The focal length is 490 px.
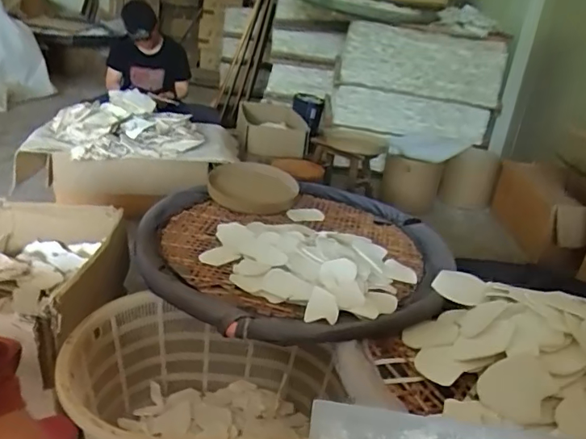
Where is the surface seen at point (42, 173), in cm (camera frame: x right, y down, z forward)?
(-112.9, -20.5, 222.2)

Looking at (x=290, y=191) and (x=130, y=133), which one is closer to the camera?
(x=290, y=191)

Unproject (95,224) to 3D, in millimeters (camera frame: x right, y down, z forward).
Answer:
(-568, 15, 1420)

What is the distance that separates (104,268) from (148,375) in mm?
356

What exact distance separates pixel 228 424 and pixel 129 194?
1.290 meters

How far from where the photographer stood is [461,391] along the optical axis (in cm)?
91.9

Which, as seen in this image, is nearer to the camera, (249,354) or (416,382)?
(416,382)

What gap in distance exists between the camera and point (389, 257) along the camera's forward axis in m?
1.361

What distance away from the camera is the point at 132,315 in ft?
3.800

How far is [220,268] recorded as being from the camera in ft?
4.202

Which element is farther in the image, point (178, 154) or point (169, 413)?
point (178, 154)

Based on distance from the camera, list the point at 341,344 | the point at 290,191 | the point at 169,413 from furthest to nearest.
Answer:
the point at 290,191 > the point at 169,413 > the point at 341,344

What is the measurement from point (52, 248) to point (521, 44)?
2021 mm

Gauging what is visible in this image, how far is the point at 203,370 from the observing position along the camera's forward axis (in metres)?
1.246

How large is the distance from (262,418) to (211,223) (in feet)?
2.121

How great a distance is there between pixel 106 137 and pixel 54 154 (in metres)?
0.246

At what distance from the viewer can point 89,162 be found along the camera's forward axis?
85.54 inches

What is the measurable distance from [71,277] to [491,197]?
2224mm

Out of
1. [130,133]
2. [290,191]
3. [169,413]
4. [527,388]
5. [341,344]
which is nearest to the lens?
[527,388]

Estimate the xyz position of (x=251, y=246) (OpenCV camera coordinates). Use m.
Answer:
(-0.114, 0.074, 1.356)

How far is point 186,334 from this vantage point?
1245 mm

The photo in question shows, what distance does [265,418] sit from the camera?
1.153m

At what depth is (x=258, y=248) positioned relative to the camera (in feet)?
4.368
